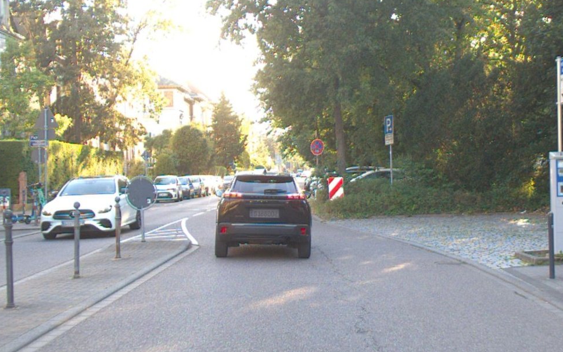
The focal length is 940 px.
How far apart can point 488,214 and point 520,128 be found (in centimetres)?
299

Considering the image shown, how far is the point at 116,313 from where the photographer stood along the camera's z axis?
403 inches

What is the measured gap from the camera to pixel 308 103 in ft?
114

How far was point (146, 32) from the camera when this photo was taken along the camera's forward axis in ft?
236

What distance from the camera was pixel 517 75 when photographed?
31.7 meters

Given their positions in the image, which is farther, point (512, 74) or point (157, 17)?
point (157, 17)

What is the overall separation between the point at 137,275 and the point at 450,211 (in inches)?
770

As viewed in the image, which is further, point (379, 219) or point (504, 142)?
point (504, 142)

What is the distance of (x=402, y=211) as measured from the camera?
31.5 meters

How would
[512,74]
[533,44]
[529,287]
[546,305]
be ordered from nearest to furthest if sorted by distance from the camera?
[546,305], [529,287], [533,44], [512,74]

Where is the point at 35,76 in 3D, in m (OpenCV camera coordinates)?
(-14.33, -5.54, 55.83)

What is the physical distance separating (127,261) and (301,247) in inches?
123

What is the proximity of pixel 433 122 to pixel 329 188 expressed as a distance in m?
4.20

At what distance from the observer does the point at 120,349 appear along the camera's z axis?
8.19 metres

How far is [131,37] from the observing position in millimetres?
63903

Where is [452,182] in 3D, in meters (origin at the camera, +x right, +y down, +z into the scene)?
(5.98, 0.22, 32.46)

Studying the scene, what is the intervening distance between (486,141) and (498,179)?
52.2 inches

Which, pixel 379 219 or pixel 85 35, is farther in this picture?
pixel 85 35

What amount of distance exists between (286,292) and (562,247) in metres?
5.81

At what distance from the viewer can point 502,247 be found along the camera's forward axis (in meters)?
19.0

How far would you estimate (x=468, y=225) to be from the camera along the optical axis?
84.7ft

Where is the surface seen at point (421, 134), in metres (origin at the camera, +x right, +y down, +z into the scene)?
(4.83, -1.36, 32.08)

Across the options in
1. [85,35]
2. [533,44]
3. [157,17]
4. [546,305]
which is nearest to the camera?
[546,305]
